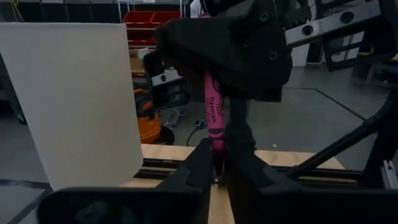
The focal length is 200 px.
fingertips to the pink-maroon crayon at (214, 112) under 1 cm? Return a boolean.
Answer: False
